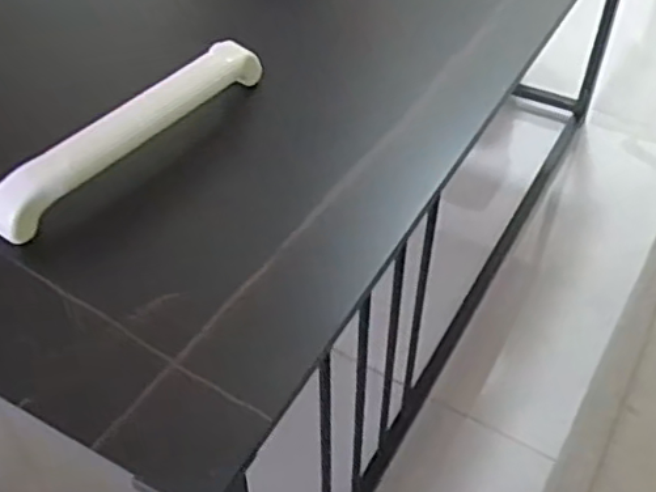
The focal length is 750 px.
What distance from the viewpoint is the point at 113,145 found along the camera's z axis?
2.047 feet

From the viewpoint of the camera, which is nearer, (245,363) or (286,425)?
(245,363)

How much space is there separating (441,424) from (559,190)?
21.49 inches

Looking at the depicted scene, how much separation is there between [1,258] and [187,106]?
0.685 feet

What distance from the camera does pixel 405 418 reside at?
3.141 feet

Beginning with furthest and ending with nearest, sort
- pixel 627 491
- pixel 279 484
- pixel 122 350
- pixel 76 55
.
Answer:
1. pixel 76 55
2. pixel 279 484
3. pixel 122 350
4. pixel 627 491

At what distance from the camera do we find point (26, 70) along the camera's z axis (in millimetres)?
887

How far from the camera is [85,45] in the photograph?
944 mm

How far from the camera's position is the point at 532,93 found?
1488mm

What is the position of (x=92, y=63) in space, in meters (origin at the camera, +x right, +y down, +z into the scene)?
(-0.299, -0.232, 0.957)

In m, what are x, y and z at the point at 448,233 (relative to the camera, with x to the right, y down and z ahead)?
(0.273, -0.028, 1.707)

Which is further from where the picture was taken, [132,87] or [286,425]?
[132,87]

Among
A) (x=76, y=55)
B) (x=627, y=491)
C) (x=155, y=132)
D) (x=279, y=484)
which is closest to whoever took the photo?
(x=627, y=491)

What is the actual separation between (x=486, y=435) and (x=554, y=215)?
47.0 cm

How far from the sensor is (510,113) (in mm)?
1486

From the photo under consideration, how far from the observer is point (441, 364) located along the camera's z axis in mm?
1025

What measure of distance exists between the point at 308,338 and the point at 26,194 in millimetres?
248

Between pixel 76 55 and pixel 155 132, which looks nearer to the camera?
pixel 155 132

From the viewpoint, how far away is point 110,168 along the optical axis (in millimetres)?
641

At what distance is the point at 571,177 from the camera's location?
4.334ft

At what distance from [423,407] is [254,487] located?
30.6cm

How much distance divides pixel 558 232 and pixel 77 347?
0.882 metres

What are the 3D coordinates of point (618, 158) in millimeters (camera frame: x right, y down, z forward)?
(515, -154, 1338)
